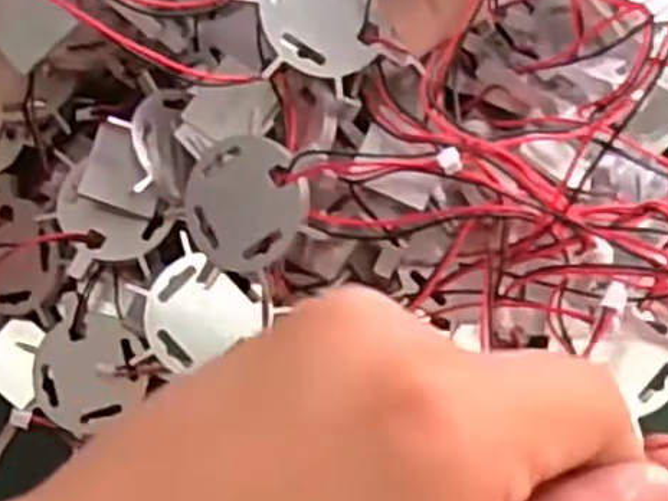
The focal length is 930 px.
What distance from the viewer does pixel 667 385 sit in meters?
0.229

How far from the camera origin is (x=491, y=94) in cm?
23.4

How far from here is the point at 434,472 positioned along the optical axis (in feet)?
0.405

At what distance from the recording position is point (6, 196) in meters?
0.254

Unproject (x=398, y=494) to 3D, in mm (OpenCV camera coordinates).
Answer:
(8, 32, 122)

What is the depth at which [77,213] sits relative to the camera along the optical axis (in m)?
0.243

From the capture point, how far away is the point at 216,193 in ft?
0.733

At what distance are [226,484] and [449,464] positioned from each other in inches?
1.30

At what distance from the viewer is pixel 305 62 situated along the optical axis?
22.0 cm

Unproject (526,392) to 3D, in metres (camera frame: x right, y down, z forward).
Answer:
(0.028, 0.021, 0.137)

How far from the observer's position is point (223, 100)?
23.0 cm

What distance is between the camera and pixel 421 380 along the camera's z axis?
0.128m

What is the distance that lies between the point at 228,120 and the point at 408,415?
122mm

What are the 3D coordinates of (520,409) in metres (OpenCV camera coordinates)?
(0.027, 0.023, 0.135)
